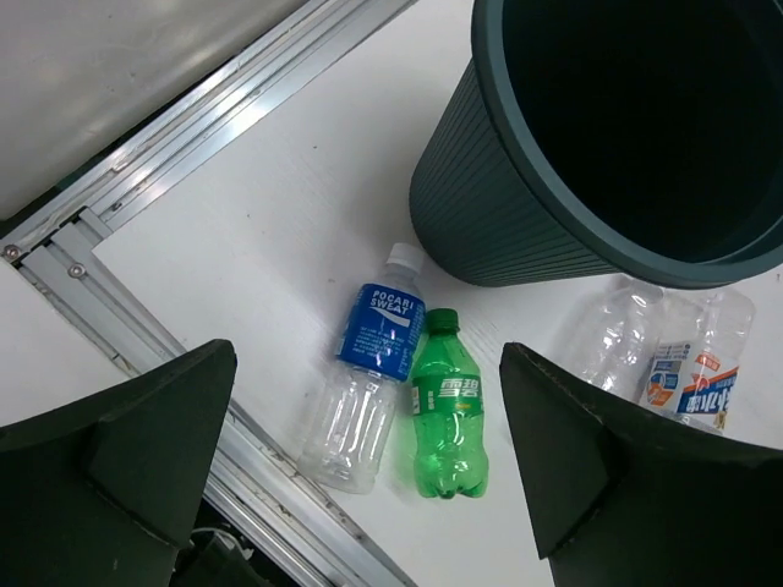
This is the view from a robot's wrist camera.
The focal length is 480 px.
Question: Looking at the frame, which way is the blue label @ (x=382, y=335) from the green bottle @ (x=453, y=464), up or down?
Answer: up

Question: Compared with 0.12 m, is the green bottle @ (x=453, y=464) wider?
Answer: no

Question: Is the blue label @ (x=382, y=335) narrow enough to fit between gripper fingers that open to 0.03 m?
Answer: no

